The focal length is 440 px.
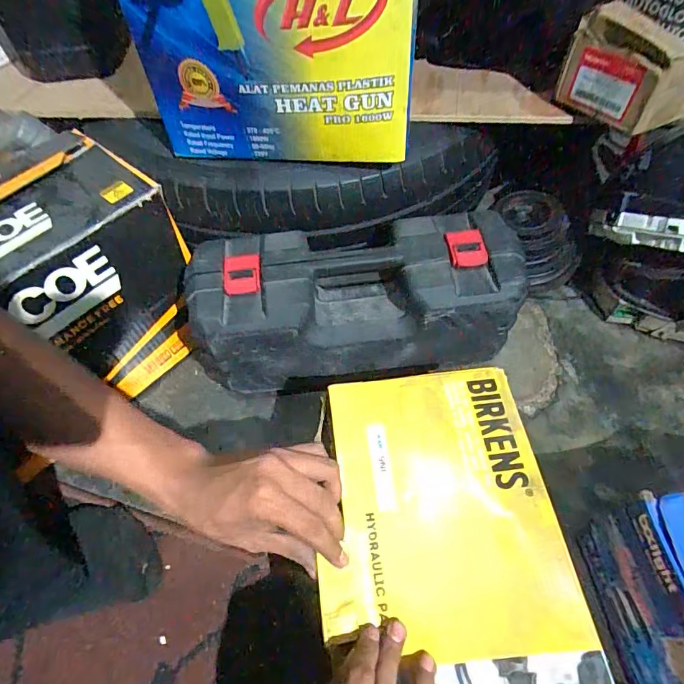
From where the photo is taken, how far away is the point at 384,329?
0.465 metres

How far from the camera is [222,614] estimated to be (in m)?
0.425

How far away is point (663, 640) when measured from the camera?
32.8cm

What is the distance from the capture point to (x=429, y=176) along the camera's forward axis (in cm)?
52.7

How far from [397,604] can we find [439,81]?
575 millimetres

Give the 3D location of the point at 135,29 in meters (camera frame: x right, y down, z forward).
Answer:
(-0.182, -0.275, 0.385)

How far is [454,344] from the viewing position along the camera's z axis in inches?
19.23

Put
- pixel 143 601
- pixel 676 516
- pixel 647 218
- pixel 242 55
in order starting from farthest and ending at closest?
pixel 647 218 > pixel 143 601 > pixel 242 55 > pixel 676 516

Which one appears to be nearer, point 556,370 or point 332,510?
point 332,510

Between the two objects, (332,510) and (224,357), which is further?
(224,357)

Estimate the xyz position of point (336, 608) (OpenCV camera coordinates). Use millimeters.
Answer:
(-4, 200, 329)

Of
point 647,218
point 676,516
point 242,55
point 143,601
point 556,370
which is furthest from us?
point 556,370

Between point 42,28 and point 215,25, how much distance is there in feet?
1.149

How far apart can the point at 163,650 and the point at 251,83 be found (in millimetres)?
529

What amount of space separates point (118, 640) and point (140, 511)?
0.383 feet

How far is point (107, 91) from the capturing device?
1.802 feet

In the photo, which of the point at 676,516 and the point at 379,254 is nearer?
the point at 676,516

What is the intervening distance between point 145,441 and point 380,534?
202 millimetres

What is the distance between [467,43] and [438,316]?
1.203 ft

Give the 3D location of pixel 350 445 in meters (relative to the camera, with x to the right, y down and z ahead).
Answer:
(0.007, 0.092, 0.388)

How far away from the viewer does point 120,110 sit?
534mm

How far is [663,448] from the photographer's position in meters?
0.488

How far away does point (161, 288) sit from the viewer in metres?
0.488
